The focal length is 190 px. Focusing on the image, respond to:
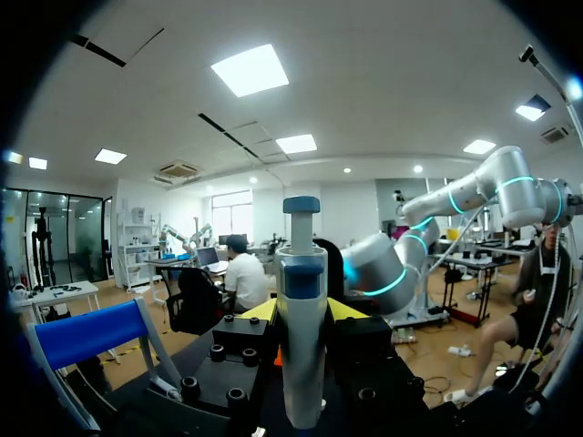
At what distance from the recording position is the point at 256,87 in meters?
1.531

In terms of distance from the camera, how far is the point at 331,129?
2.639 m

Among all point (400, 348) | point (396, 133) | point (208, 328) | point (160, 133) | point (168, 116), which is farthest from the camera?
point (396, 133)

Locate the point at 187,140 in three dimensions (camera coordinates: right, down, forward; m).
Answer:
(-1.747, -1.345, 2.383)

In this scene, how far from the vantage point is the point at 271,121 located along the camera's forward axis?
2314 millimetres

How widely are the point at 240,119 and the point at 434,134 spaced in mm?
3032

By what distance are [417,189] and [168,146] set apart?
6.214 meters

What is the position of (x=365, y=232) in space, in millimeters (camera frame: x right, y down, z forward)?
(1807, 131, 5180)

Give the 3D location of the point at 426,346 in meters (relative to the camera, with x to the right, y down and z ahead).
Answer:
(1.194, 1.125, 1.285)

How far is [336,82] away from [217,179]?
11.969 feet

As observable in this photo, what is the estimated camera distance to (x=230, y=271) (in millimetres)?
1786

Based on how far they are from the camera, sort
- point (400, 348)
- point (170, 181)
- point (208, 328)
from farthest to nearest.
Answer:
point (170, 181) → point (400, 348) → point (208, 328)

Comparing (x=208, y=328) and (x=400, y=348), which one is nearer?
(x=208, y=328)

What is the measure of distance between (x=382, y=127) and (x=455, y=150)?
199.0 centimetres

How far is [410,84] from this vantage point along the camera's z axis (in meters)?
1.394

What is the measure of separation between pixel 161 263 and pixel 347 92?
3531 mm

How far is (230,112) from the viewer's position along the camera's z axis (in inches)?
76.82

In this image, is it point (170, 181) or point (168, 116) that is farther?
point (170, 181)

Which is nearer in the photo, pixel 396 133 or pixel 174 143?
pixel 174 143

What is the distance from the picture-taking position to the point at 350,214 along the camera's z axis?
525.2cm

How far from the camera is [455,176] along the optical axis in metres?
4.267

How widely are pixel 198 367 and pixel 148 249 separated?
4669mm

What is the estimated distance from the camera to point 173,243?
401.0 cm
